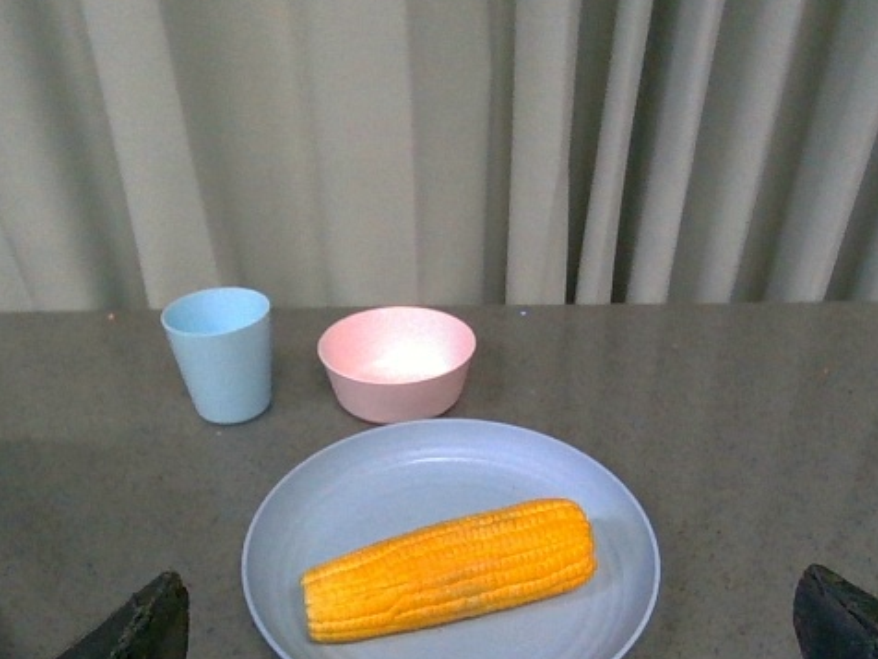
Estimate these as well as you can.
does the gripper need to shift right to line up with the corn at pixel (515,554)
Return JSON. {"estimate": true}
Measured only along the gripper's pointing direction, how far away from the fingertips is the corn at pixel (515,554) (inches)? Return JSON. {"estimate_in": 8.4}
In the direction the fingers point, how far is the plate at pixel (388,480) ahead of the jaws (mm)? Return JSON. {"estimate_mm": 319}
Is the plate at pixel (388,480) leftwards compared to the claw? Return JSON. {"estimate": true}
